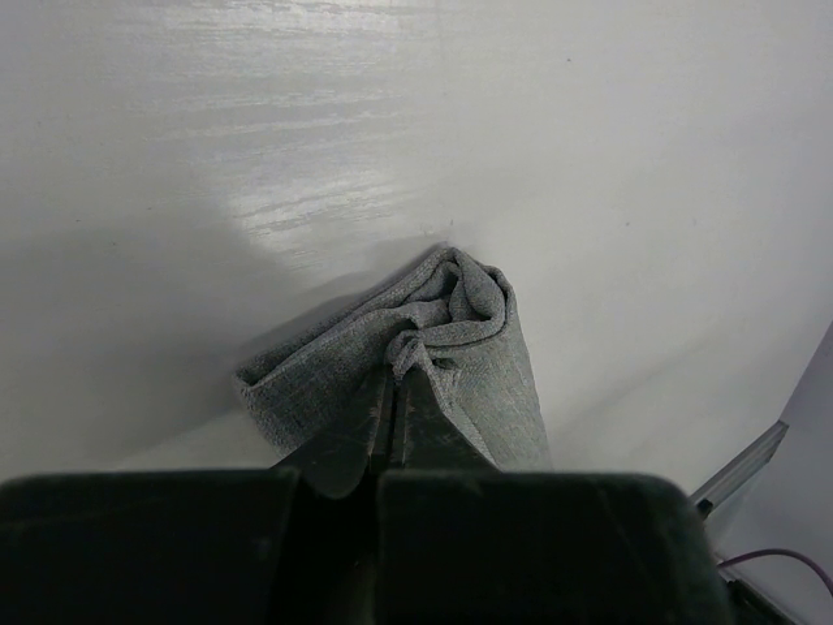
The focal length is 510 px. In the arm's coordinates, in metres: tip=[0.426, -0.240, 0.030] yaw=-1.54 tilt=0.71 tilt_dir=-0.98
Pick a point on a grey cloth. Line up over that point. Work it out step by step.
Grey cloth: pixel (444, 319)
Going straight down, the gripper lands at: (372, 351)
Gap right in the picture ~ 0.017 m
Gap up in the picture ~ 0.011 m
Picture right, in the arm's axes = (cos(yaw), sin(yaw)) = (cos(-1.54), sin(-1.54)) = (0.031, -1.000)
Picture up, in the arm's axes = (-sin(yaw), cos(yaw)) = (1.000, 0.031)
Move = gap right * picture right + gap up * picture up = 0.017 * (0.031, -1.000) + 0.011 * (1.000, 0.031) = (0.012, -0.017) m
Goal = tip + move = (0.426, -0.240) + (0.012, -0.017) = (0.438, -0.257) m
Length of the move = sqrt(0.012**2 + (-0.017)**2) = 0.021 m
Lined up to begin with (within 0.02 m)? 0.021 >= 0.02, so no
